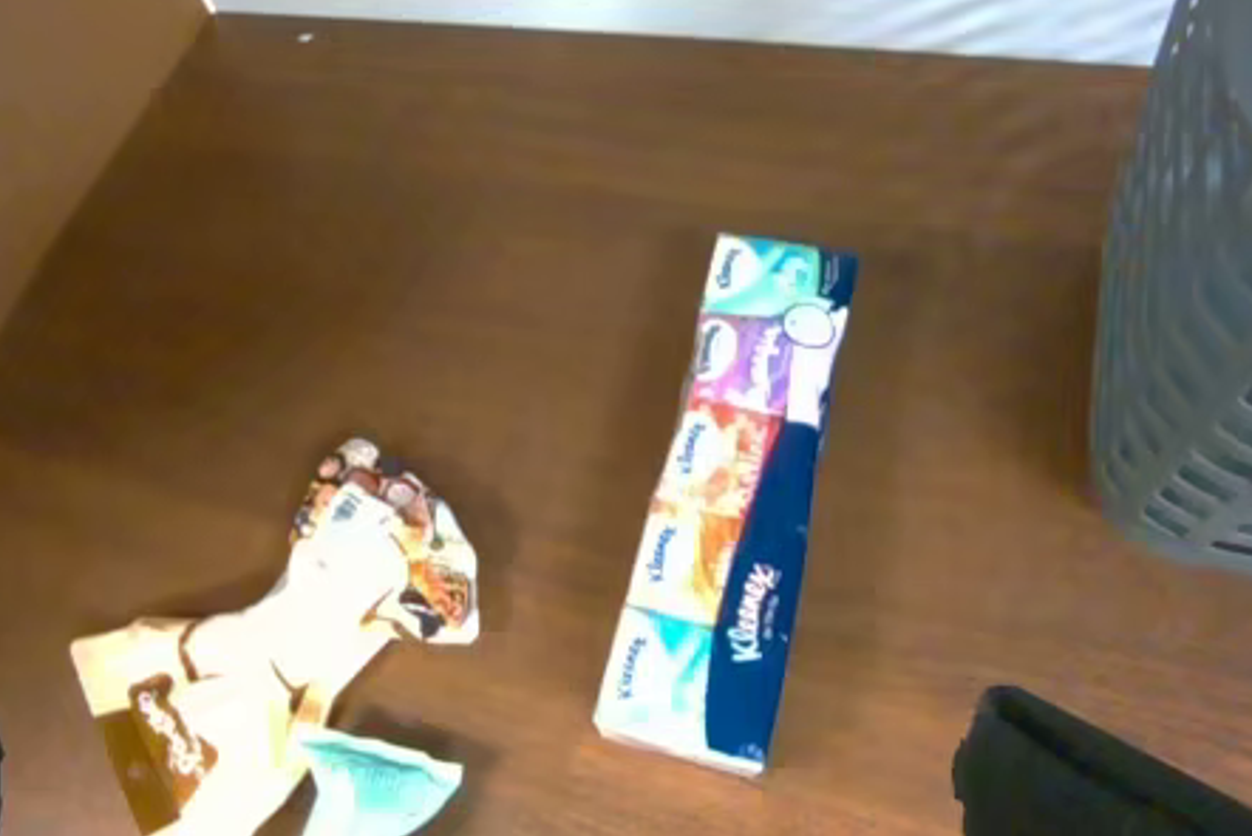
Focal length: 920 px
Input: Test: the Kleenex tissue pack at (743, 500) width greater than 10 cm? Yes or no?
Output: no
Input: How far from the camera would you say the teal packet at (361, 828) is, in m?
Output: 0.422
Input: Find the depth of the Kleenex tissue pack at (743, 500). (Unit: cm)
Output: 42.7
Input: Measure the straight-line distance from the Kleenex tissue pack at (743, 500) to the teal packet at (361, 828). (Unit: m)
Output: 0.233
